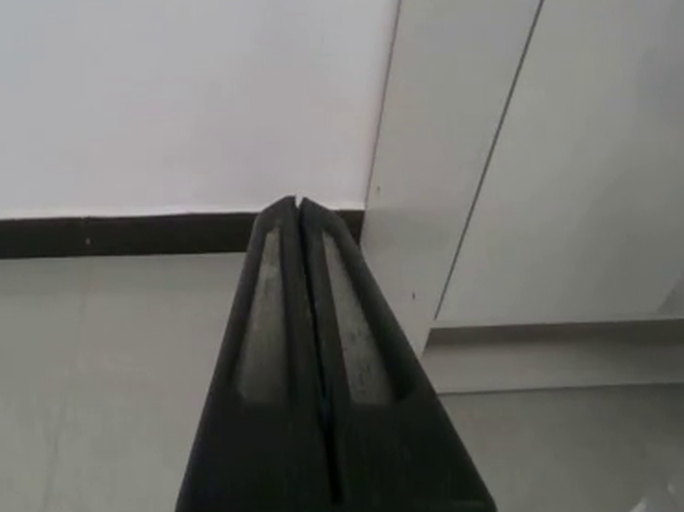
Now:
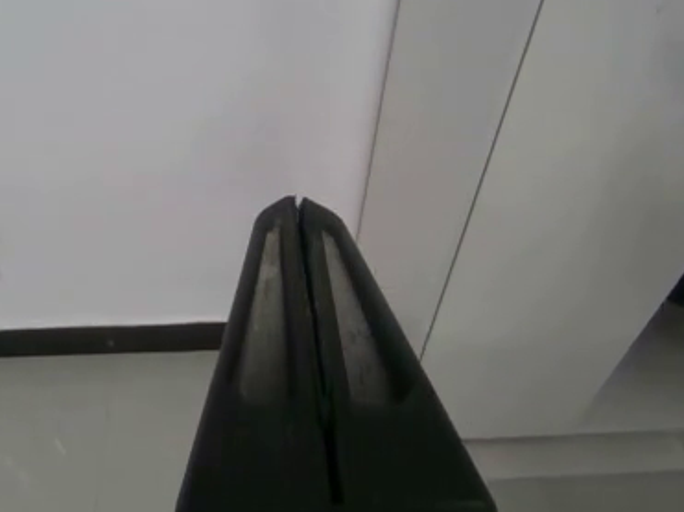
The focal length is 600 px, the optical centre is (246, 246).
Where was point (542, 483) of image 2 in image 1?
[614, 398]
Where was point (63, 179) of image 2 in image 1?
[20, 0]
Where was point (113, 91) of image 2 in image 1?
out of view
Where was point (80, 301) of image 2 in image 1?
[48, 182]
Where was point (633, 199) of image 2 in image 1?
out of view
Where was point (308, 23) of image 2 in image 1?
out of view
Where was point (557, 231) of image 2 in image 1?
out of view
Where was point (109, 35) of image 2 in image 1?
out of view
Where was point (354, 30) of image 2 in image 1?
out of view
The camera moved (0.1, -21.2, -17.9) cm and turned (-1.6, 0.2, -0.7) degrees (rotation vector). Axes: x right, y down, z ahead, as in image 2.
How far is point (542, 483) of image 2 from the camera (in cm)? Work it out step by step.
Match in image 1: (614, 398)
Lens distortion: small
Corrected for the turn = (614, 398) rotated by (1.6, -0.2, 0.7) degrees = (607, 384)
Disparity in y = 384 - 483 = -99 px
Pixels from centre = 384 - 246 = 138 px
Depth = (focal length × move down - pixels from centre × move ahead) / disparity = (600 × (-21.2) - 138 × (-17.9)) / (-99) = (-12720 - (-2470.2)) / (-99) = -10249.8 / (-99) = 103.5 cm
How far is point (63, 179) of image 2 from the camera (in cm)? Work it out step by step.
Match in image 1: (20, 0)
Lens distortion: small
Corrected for the turn = (20, 0) rotated by (1.6, -0.2, 0.7) degrees = (18, -23)
Disparity in y = -23 - 179 = -202 px
Pixels from centre = -23 - 246 = -269 px
Depth = (focal length × move down - pixels from centre × move ahead) / disparity = (600 × (-21.2) - (-269) × (-17.9)) / (-202) = (-12720 - 4815.1) / (-202) = -17535.1 / (-202) = 86.8 cm
